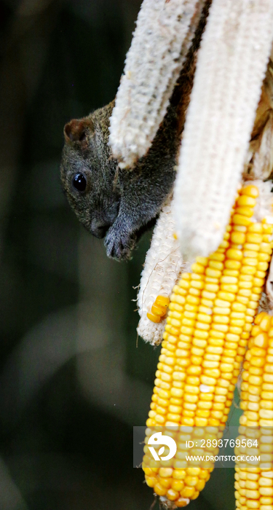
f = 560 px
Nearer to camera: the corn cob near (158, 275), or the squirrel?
The corn cob.
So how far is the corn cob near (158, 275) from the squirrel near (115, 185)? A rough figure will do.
Roughly 0.09 meters.
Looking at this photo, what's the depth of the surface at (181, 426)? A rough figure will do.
Roughly 0.20 meters.
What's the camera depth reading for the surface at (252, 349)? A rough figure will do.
Roughly 0.20 meters.
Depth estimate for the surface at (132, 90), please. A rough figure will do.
Roughly 0.18 meters.
